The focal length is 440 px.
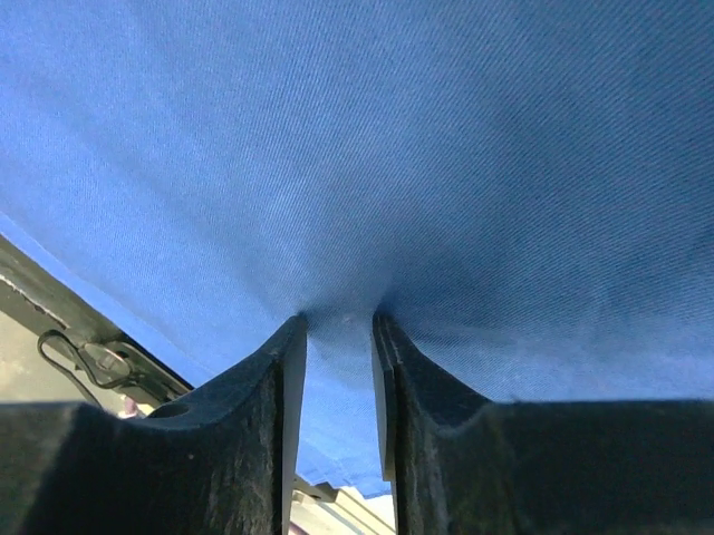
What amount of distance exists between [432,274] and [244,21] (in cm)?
7.4

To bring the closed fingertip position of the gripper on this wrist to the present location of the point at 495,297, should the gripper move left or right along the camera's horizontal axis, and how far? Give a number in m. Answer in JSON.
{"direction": "right", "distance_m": 0.044}

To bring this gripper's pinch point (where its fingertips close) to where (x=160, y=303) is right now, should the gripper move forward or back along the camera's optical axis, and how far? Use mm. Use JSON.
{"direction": "forward", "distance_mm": 26}

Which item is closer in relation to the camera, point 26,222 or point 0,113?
point 0,113

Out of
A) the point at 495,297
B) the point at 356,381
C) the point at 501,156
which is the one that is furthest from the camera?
the point at 356,381

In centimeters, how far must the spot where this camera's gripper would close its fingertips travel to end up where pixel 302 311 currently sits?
1.3

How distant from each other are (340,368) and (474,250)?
0.269 ft

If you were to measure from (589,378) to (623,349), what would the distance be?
0.055 feet

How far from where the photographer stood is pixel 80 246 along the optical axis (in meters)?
0.16

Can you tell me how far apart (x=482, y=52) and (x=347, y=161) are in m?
0.04

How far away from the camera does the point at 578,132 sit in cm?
8.2

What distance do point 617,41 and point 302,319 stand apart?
10.5 cm

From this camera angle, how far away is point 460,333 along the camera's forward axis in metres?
0.13

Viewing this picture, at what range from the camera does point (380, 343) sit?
0.378 ft

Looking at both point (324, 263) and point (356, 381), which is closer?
point (324, 263)

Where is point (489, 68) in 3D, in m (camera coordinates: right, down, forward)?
(0.024, -0.036, 0.079)

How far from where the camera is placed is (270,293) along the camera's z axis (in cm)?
14.8

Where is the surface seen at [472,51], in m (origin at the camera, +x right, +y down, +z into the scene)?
(0.020, -0.039, 0.078)

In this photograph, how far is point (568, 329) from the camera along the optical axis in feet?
0.39

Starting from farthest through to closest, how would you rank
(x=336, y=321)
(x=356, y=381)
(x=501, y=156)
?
(x=356, y=381), (x=336, y=321), (x=501, y=156)

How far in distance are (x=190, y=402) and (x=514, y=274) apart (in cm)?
8.0

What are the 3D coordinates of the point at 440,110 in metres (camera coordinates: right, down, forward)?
(0.016, -0.032, 0.087)

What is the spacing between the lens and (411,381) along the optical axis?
3.45 inches

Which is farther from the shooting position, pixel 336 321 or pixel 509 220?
pixel 336 321

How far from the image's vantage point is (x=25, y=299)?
0.25m

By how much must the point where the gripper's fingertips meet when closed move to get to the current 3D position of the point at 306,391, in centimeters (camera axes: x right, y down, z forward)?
(-1.6, 3.5, 4.3)

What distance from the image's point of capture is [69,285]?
19.3cm
